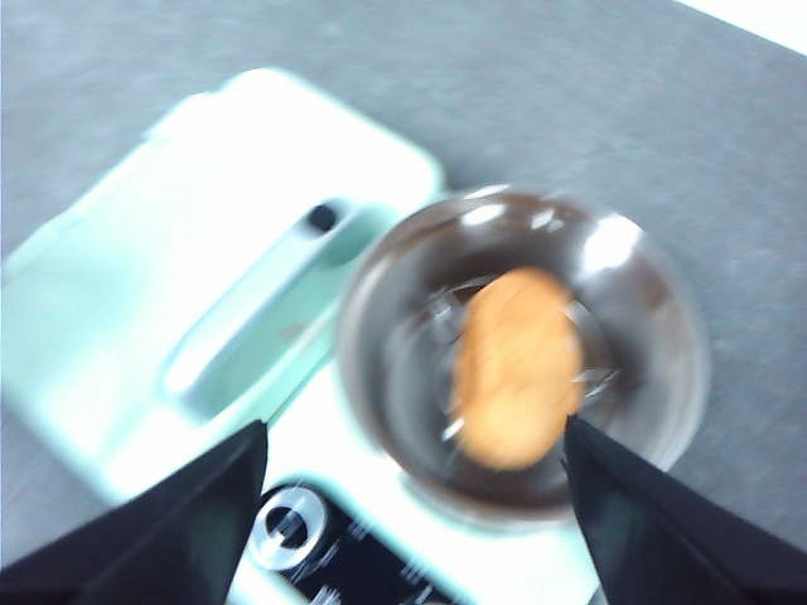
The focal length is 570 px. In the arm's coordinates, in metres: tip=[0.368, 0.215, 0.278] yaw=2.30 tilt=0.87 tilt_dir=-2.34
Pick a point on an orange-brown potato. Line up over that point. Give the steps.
Orange-brown potato: at (520, 359)
Going straight down, the gripper lands at: (438, 510)
Gap right in the image ≈ 0.036 m
Gap up in the image ≈ 0.062 m
Image right, in the arm's axes = (cos(yaw), sin(yaw)) = (cos(2.30), sin(2.30)) = (-0.666, 0.746)
Image up, in the arm's axes = (-sin(yaw), cos(yaw)) = (-0.746, -0.666)
Move = gap right × image right + gap up × image up = 0.036 × (-0.666, 0.746) + 0.062 × (-0.746, -0.666) = (-0.070, -0.014) m
New position = tip + move = (0.368, 0.215) + (-0.070, -0.014) = (0.298, 0.201) m
Distance to move = √((-0.070)² + (-0.014)²) = 0.071 m
Lined up to begin with (within 0.02 m)? 0.071 ≥ 0.02, so no
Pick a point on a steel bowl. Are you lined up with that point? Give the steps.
Steel bowl: at (639, 328)
Going straight down, the gripper lands at: (438, 510)
Gap right in the image ≈ 0.094 m
Gap up in the image ≈ 0.082 m
Image right, in the arm's axes = (cos(yaw), sin(yaw)) = (cos(2.30), sin(2.30)) = (-0.666, 0.746)
Image up, in the arm's axes = (-sin(yaw), cos(yaw)) = (-0.746, -0.666)
Move = gap right × image right + gap up × image up = 0.094 × (-0.666, 0.746) + 0.082 × (-0.746, -0.666) = (-0.124, 0.016) m
New position = tip + move = (0.368, 0.215) + (-0.124, 0.016) = (0.244, 0.231) m
Distance to move = √((-0.124)² + 0.016²) = 0.125 m
Lined up (within 0.02 m)? 0.125 ≥ 0.02, so no
